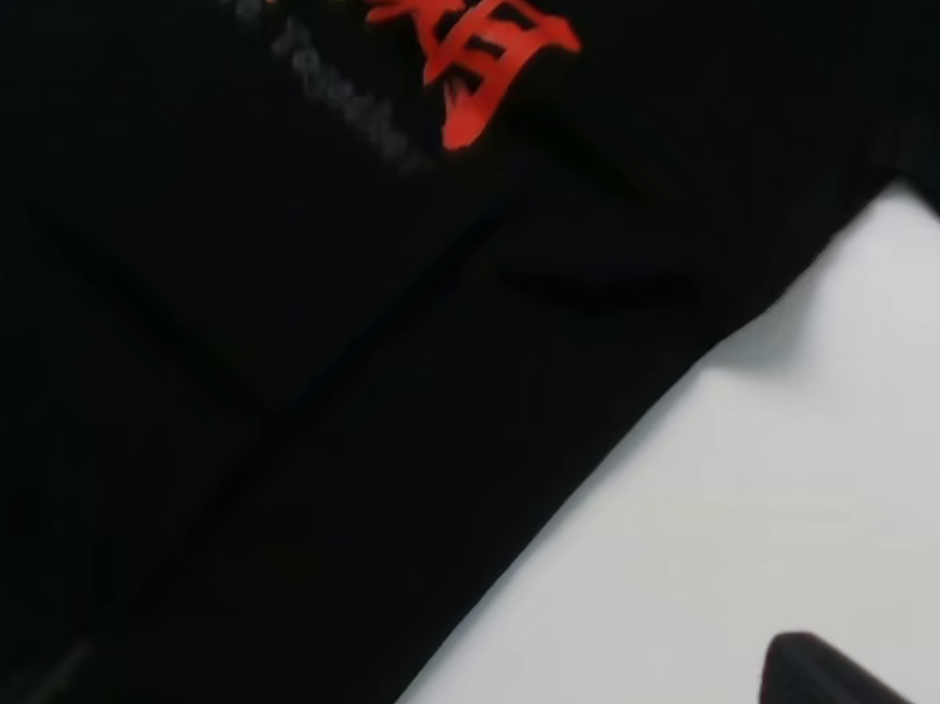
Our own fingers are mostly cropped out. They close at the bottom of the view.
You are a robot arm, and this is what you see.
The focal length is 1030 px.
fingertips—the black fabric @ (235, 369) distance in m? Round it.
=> 0.22m
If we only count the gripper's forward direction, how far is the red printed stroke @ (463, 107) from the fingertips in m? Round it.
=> 0.26m
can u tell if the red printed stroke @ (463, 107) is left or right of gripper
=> right
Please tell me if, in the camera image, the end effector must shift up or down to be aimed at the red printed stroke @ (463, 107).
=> up
